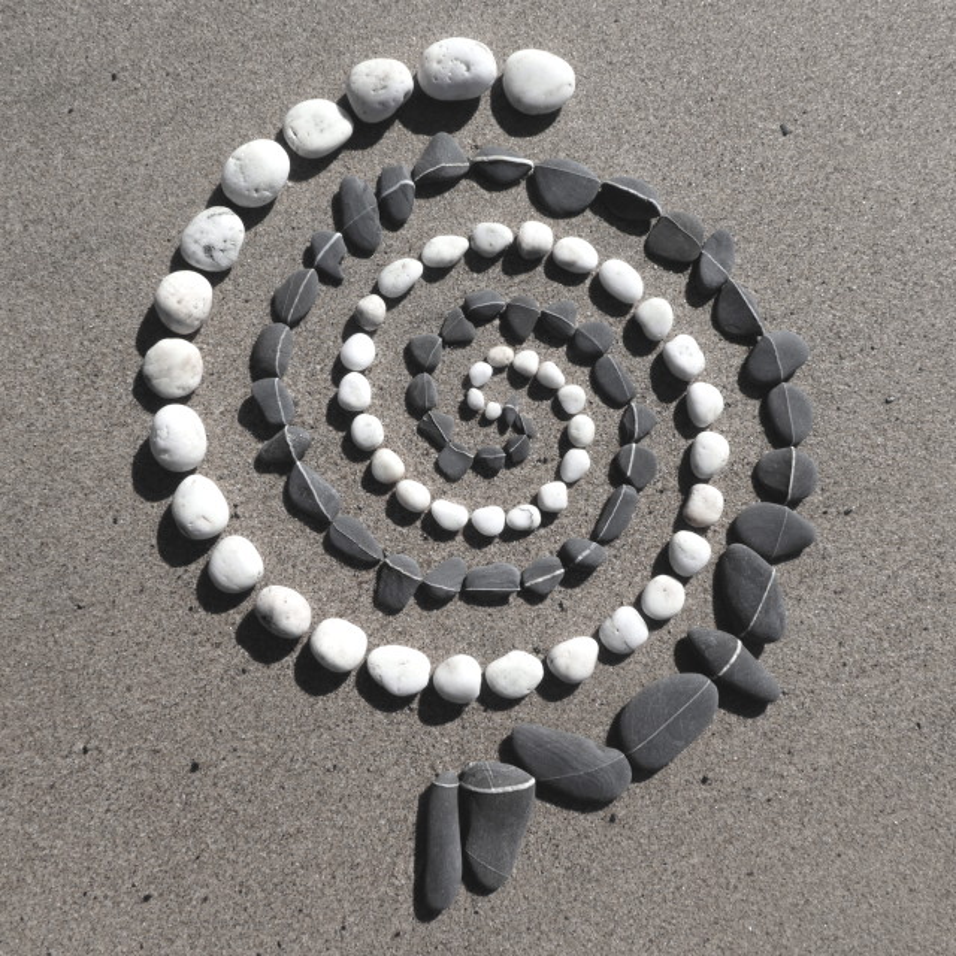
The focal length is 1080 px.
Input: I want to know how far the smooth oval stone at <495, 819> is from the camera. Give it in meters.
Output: 0.706 meters from the camera.
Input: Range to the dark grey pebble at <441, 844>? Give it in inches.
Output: Somewhere near 27.6 inches.
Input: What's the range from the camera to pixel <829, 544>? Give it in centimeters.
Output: Approximately 75.3 centimeters.
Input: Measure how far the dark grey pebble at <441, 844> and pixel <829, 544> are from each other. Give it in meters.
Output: Looks like 0.334 meters.
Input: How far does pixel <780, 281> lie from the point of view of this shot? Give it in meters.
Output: Somewhere near 0.766 meters.
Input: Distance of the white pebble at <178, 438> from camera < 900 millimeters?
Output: Yes.
